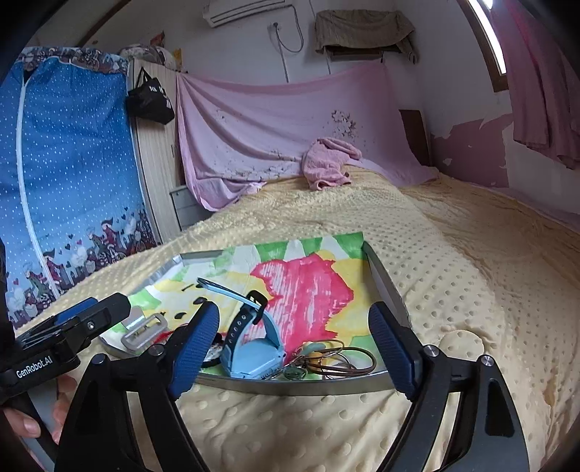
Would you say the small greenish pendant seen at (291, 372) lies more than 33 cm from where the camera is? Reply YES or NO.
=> NO
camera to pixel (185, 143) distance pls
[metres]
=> 1.357
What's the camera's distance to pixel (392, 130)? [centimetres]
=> 135.5
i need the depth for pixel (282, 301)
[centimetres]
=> 27.9
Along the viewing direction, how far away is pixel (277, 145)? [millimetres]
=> 1407
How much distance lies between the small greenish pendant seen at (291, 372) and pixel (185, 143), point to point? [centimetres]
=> 164.7
